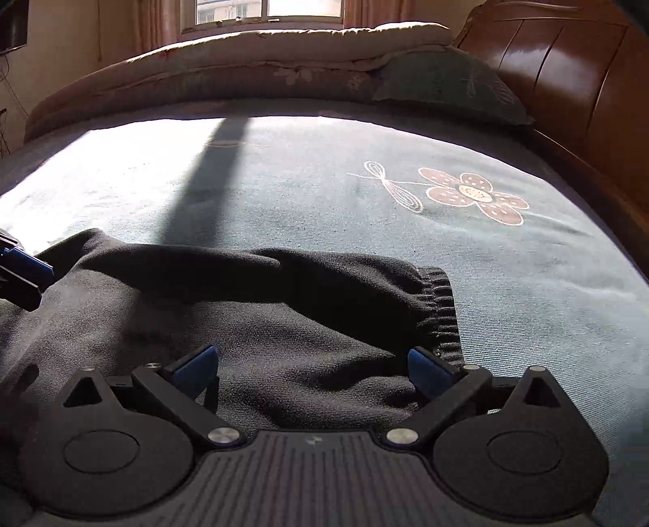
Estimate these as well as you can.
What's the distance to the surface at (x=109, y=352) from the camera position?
Approx. 15.6 centimeters.

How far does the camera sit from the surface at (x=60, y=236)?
Approx. 25.3 centimeters.

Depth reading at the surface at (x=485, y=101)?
Approx. 58.3 centimeters.

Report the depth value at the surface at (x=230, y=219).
Approx. 26.9 centimeters.

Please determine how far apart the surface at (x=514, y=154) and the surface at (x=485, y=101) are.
Approx. 19.3 centimeters.

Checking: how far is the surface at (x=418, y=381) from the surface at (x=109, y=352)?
Approx. 17.8 centimeters.

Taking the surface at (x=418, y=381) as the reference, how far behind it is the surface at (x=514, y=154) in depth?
Approx. 39.3 centimeters.

